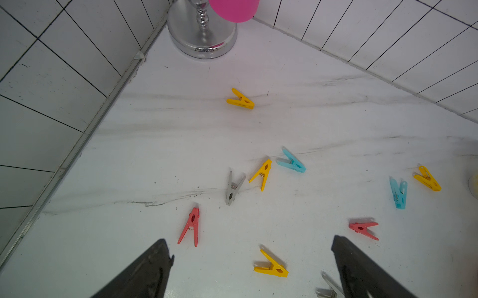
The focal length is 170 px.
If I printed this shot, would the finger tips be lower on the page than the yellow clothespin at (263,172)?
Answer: Yes.
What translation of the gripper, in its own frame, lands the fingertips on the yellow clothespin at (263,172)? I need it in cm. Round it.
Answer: The gripper should go 3 cm right, 9 cm down and 20 cm forward.
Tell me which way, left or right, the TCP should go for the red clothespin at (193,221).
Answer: Looks like left.
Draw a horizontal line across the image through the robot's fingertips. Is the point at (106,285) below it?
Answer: Yes.
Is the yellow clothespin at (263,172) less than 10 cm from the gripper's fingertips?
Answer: no
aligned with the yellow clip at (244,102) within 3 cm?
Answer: yes
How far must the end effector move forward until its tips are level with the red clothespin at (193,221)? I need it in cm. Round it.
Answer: Roughly 13 cm.
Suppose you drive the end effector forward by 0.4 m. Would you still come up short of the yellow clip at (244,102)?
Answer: no
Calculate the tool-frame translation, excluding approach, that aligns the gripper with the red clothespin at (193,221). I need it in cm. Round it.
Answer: The in-plane displacement from the gripper axis to the red clothespin at (193,221) amounts to 9 cm left and 14 cm down.
